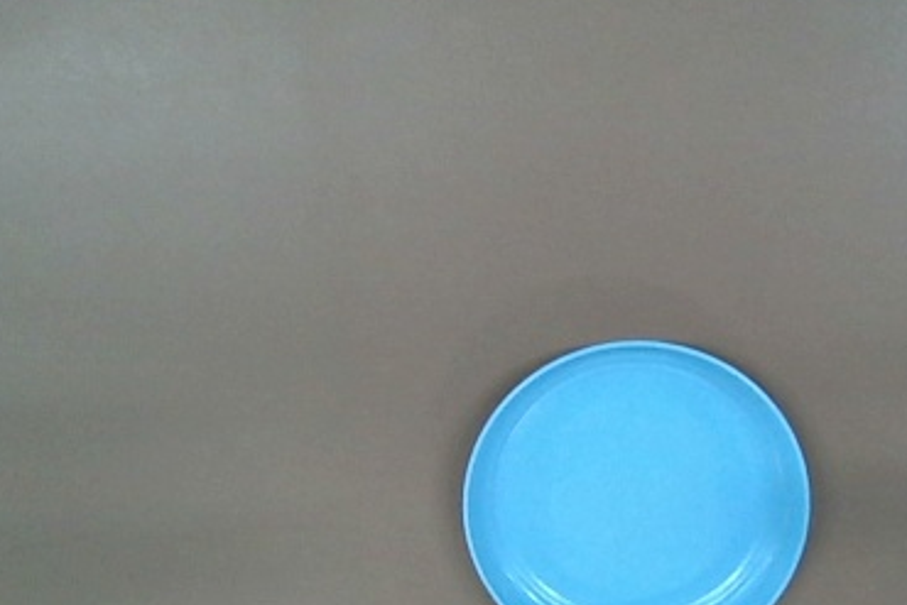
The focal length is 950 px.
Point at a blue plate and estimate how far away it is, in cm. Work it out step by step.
Pixel: (638, 483)
Opposite edges: (464, 504), (807, 504)
Size in the image = 807 - 464 = 343 px
Physical size: about 19.9 cm
Depth = focal length * physical size / size in the image = 950 * 19.9 / 343 = 55.1 cm
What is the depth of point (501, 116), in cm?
52.2
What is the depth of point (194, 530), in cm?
57.4
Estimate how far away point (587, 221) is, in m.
0.533
